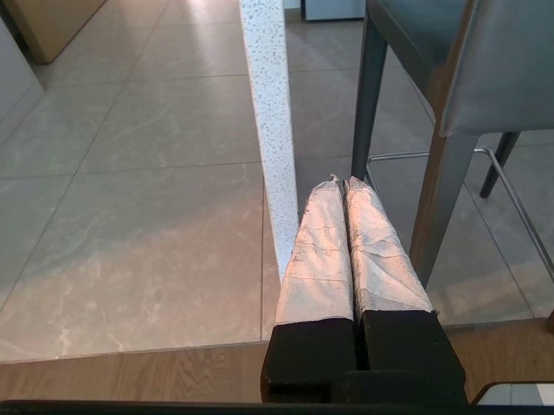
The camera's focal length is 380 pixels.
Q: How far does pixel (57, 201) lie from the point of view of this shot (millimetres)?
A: 1175
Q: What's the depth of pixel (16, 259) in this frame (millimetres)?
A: 1034
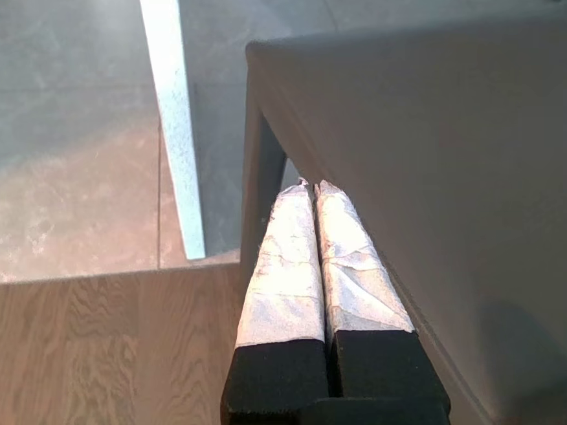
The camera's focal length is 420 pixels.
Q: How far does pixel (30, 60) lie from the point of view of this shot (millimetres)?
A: 1233
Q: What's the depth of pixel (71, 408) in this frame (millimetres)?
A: 710
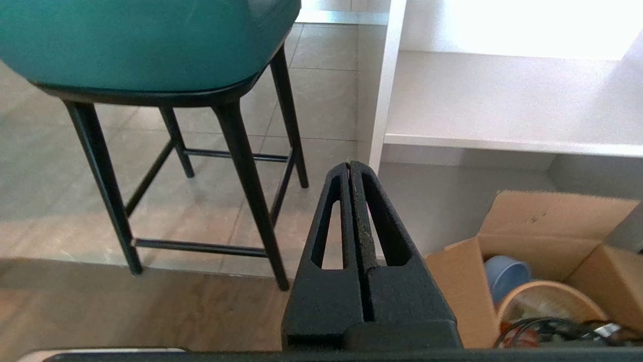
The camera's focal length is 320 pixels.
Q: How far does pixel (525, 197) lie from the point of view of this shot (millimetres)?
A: 593
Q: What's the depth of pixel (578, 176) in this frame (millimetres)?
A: 841
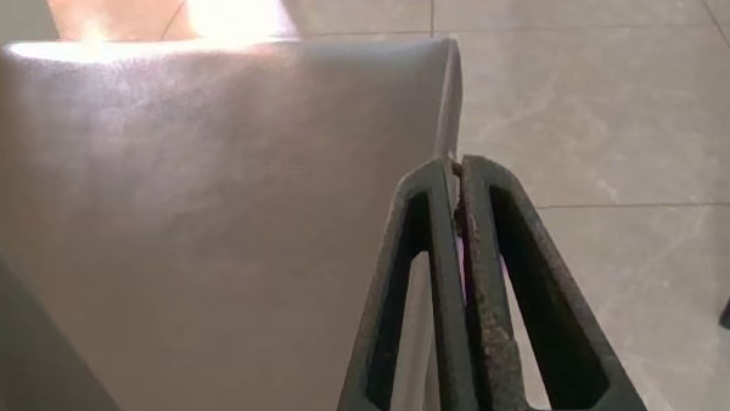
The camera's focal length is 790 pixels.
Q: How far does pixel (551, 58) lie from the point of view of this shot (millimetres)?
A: 1578
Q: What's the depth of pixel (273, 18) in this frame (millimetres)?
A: 1812
